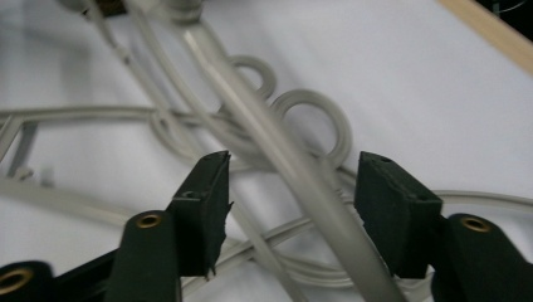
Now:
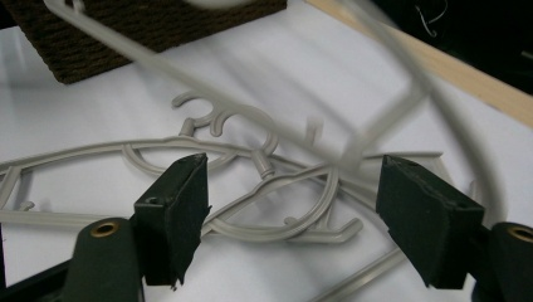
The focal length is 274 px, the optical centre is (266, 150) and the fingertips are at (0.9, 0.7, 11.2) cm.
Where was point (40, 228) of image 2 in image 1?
[39, 204]
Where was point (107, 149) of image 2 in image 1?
[122, 113]
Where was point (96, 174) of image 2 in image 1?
[108, 142]
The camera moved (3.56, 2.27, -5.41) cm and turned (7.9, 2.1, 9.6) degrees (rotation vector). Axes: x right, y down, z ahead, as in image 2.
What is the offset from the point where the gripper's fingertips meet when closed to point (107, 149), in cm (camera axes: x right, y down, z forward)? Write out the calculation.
In image 1: (122, 113)
Lens distortion: small
Without the rotation = (122, 113) rotated by (-7.9, -2.1, -9.6) degrees = (108, 176)
Parallax in y = 176 - 149 = 27 px
Pixels from centre = 176 - 150 = 26 px
Depth = (focal length * move down - pixels from centre * move ahead) / parallax = (274 * 2.27 - 26 * (-5.41)) / 27 = (621.98 - (-140.66)) / 27 = 762.64 / 27 = 28.2 cm
Right of the camera = (x - centre x) * depth / focal length = (107 - 266) * 28.2 / 274 = -16.4 cm
Down from the camera = (y - centre y) * depth / focal length = (149 - 150) * 28.2 / 274 = -0.1 cm
Offset = (right, down, depth) - fingertips = (-16.4, -0.1, 28.2) - (0.9, 0.7, 11.2) = (-17.3, -0.8, 17.0) cm
Would the fingertips close on that exact spot? no
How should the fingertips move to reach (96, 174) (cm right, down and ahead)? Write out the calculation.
In image 1: (108, 142)
Lens distortion: small
Without the rotation = (108, 142) rotated by (-7.9, -2.1, -9.6) degrees = (96, 208)
Parallax in y = 208 - 174 = 34 px
Pixels from centre = 208 - 150 = 58 px
Depth = (focal length * move down - pixels from centre * move ahead) / parallax = (274 * 2.27 - 58 * (-5.41)) / 34 = (621.98 - (-313.78)) / 34 = 935.76 / 34 = 27.5 cm
Right of the camera = (x - centre x) * depth / focal length = (96 - 266) * 27.5 / 274 = -17.1 cm
Down from the camera = (y - centre y) * depth / focal length = (174 - 150) * 27.5 / 274 = 2.4 cm
Offset = (right, down, depth) - fingertips = (-17.1, 2.4, 27.5) - (0.9, 0.7, 11.2) = (-18.0, 1.7, 16.3) cm
Would the fingertips close on that exact spot? no
